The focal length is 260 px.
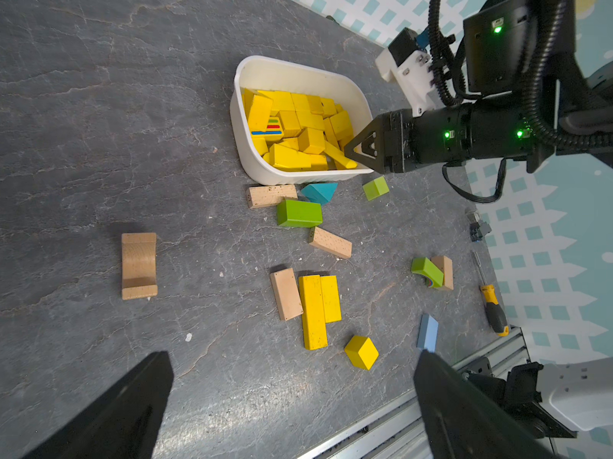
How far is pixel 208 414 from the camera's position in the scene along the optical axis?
0.881 ft

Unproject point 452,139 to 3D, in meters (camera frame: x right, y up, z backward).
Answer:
(0.150, 0.088, -0.274)

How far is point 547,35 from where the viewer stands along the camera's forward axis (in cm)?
19.1

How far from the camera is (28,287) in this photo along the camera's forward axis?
0.694 ft

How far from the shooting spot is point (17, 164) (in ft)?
0.731

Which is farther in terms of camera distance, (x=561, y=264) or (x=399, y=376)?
(x=561, y=264)

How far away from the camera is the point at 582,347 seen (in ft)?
2.041

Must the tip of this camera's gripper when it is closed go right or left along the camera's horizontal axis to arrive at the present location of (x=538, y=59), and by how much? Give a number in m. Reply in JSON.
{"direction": "right", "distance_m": 0.177}

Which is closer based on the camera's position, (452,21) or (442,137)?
(442,137)

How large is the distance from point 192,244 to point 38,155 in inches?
6.50

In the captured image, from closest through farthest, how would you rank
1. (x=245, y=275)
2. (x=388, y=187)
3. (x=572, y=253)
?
(x=245, y=275)
(x=388, y=187)
(x=572, y=253)

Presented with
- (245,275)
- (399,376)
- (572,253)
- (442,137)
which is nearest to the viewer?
(442,137)

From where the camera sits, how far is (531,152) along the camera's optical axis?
23.7 centimetres

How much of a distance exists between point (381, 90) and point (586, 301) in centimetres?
63.6

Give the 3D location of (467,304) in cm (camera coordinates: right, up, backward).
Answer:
(35.5, -15.6, -59.8)

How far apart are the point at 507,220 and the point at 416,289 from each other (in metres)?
0.413

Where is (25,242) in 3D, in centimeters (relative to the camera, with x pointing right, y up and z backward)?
(-25.4, -1.1, -21.6)

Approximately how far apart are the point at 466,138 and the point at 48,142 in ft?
1.381

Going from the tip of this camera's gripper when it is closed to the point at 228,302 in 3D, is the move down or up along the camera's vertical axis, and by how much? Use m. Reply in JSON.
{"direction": "down", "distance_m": 0.034}

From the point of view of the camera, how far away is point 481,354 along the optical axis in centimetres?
58.3

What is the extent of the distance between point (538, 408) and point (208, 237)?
52.2 cm

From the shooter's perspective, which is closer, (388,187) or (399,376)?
(399,376)

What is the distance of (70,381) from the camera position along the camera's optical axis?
0.704 feet

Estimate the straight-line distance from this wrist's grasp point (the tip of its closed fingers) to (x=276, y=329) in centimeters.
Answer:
24.9

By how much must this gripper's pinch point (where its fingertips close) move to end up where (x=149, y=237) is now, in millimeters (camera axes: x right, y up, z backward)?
(-152, 40, -152)

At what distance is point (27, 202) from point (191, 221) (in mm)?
145

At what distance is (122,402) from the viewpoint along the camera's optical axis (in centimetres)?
6.8
